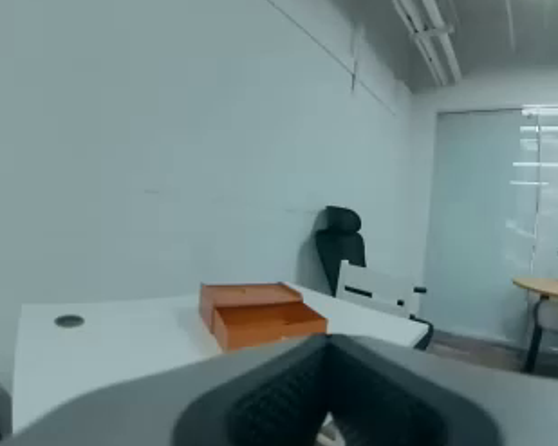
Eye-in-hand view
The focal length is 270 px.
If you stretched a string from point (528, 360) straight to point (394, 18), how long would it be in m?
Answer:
Somewhere around 3.43 meters.
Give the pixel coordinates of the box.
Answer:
(259, 315)
